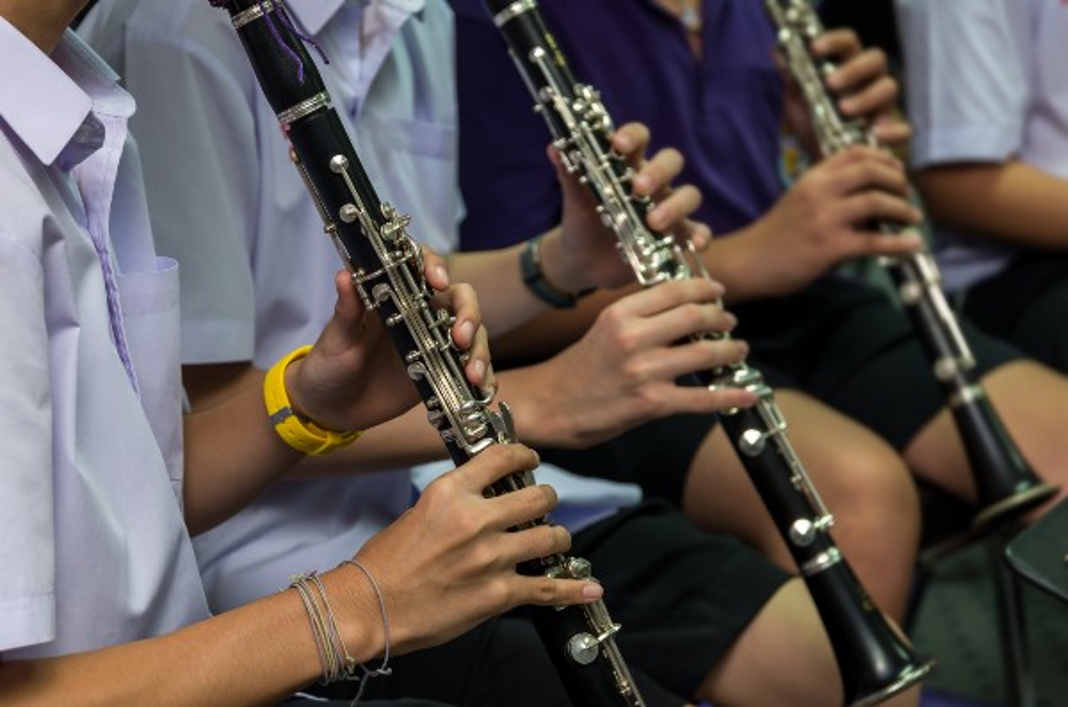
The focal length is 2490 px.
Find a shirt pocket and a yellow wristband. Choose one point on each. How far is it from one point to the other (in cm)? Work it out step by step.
Shirt pocket: at (157, 353), depth ≈ 141.5 cm
Yellow wristband: at (291, 419), depth ≈ 146.6 cm
Offset across the image ≈ 8.1 cm
Depth offset = 146.6 − 141.5 = 5.1 cm
Straight-line distance = √(offset across the image² + depth offset²) = √(8.1² + 5.1²) = 9.6 cm
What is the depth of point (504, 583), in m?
1.31
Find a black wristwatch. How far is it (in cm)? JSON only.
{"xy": [540, 280], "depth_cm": 175.4}
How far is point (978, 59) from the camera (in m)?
2.16
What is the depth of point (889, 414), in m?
2.00
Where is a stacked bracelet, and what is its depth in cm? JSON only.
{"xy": [385, 627], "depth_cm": 129.8}
